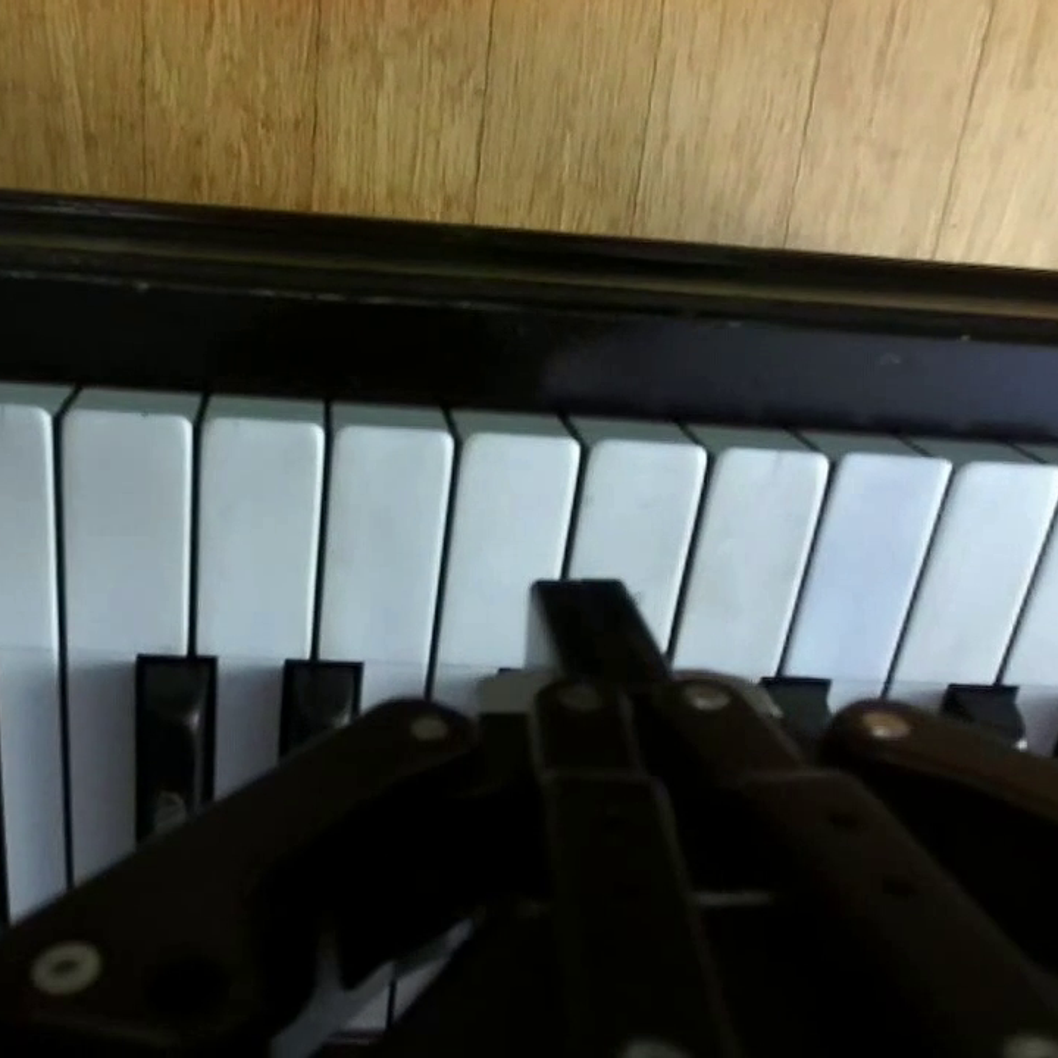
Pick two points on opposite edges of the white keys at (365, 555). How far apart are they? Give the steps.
Physical span: about 2.2 cm
Opposite edges: (324, 552), (441, 563)
Apparent span = sqrt((441 - 324)^2 + (563 - 552)^2) = 118 px
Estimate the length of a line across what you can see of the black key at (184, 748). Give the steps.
Physical span: about 1.5 cm
Opposite edges: (135, 748), (213, 748)
Apparent span = 213 - 135 = 78 px
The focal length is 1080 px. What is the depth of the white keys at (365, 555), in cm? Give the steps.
Depth = focal length * physical span / apparent span = 1080 * 2.2 / 118 = 20.1 cm
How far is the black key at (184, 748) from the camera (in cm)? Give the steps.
Depth = focal length * physical span / apparent span = 1080 * 1.5 / 78 = 20.8 cm
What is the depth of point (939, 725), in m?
0.12
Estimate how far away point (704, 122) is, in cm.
89.0
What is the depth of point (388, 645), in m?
0.21
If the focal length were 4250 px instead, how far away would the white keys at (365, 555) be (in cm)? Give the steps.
Depth = focal length * physical span / apparent span = 4250 * 2.2 / 118 = 79.2 cm
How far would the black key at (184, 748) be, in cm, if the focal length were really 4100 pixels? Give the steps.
Depth = focal length * physical span / apparent span = 4100 * 1.5 / 78 = 78.8 cm
